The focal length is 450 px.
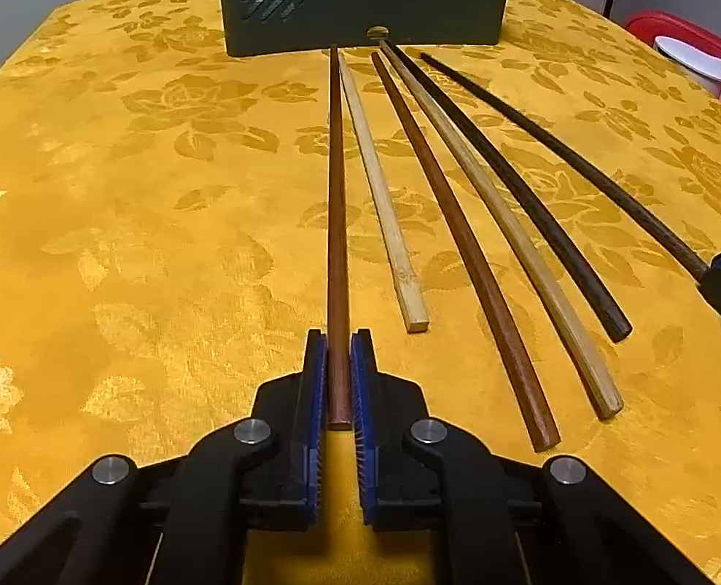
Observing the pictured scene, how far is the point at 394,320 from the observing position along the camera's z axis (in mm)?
142

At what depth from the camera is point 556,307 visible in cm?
14.3

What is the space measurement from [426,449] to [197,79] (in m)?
0.25

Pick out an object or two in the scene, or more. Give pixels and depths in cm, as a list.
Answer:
- reddish-brown chopstick [337, 218]: 16.8 cm

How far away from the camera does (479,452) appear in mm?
73

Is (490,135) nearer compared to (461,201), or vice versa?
(461,201)

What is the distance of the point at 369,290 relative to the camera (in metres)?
0.15

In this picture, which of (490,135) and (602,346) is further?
(490,135)

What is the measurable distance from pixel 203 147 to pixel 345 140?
0.07 metres

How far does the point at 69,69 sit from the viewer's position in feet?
0.82

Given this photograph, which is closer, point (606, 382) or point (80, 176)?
point (606, 382)

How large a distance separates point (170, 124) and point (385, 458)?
0.657 ft

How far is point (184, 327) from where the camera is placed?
0.441 feet

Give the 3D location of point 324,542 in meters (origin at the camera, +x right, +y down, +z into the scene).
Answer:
(-0.008, 0.063, 0.100)

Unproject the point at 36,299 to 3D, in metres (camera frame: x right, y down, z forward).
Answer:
(-0.118, 0.006, 0.134)

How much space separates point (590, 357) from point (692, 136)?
0.24 metres

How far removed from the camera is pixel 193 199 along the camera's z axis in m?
0.17

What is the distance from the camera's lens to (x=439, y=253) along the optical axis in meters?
0.16
